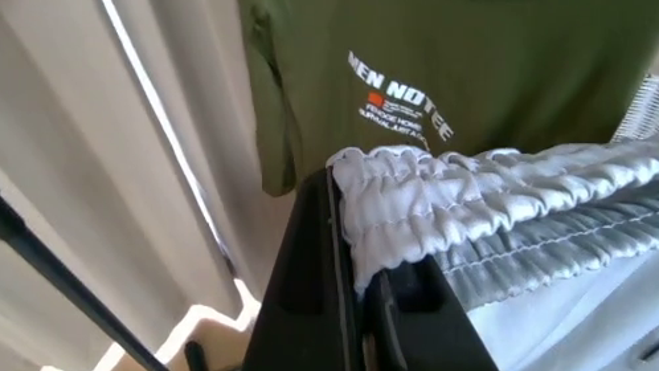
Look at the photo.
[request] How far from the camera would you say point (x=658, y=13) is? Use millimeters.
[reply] 306 mm.
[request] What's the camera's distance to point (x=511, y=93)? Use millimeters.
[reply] 383 mm.
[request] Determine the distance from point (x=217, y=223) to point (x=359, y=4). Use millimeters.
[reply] 551 mm.
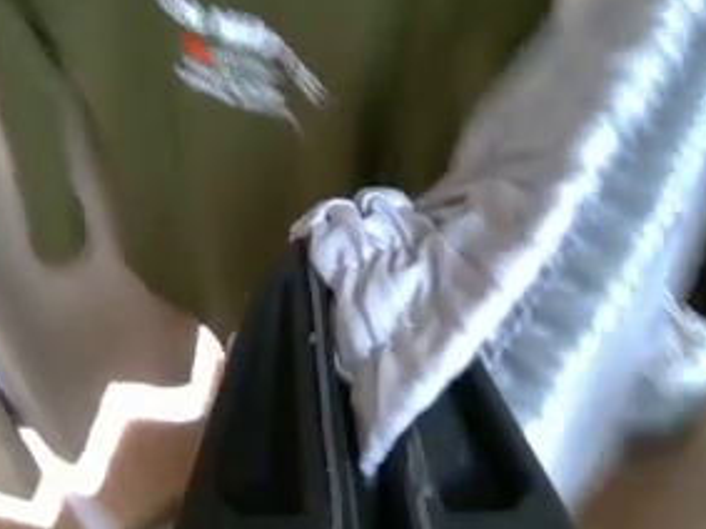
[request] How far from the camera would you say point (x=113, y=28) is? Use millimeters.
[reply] 527 mm.
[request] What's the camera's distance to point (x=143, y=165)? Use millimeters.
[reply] 618 mm.
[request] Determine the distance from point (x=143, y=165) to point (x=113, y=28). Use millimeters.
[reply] 121 mm.
